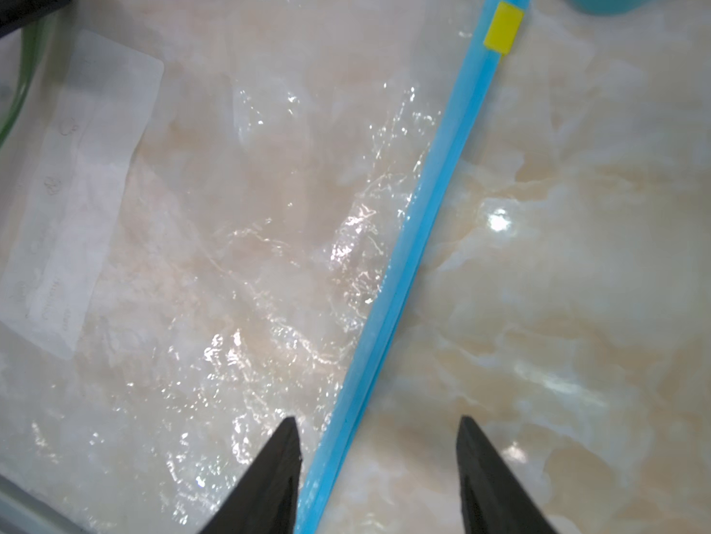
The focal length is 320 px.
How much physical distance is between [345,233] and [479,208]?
0.05 metres

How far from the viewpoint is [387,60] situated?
0.407ft

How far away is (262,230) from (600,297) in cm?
13.2

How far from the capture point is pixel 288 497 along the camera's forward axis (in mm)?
89

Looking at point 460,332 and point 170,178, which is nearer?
point 460,332

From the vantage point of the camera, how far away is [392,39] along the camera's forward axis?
12.3 cm

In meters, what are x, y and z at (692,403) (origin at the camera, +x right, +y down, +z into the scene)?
(0.114, 0.043, 0.100)

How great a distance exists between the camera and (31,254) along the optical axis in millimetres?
176

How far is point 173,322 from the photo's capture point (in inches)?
6.11

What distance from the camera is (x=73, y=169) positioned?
0.547 ft

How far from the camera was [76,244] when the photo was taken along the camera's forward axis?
168 mm

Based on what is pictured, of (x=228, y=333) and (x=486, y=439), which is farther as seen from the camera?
(x=228, y=333)

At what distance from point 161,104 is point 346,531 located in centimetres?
18.9

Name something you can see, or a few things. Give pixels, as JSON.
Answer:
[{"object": "clear bag", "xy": [232, 230]}]

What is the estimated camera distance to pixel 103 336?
166mm

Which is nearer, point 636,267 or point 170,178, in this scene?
point 636,267

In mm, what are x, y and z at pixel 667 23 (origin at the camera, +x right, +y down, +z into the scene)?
(106, -77, 98)

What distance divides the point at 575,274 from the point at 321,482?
0.13 meters
